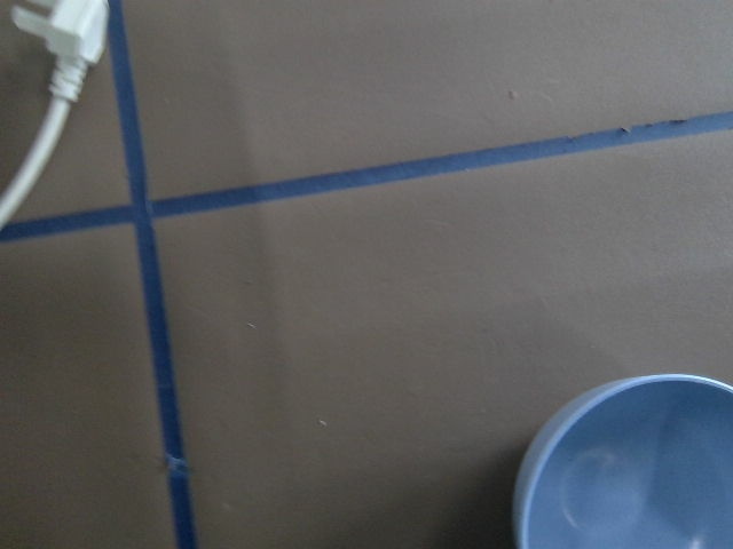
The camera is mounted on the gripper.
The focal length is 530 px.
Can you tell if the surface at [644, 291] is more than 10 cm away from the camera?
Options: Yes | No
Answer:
Yes
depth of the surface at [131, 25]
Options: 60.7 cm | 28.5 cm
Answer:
28.5 cm
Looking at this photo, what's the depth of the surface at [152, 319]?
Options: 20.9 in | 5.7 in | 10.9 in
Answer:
10.9 in
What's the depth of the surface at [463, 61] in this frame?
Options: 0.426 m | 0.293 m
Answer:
0.293 m
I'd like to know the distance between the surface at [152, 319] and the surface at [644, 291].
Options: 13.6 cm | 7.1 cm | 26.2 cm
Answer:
26.2 cm
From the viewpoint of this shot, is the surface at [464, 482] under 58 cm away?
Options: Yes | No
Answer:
Yes
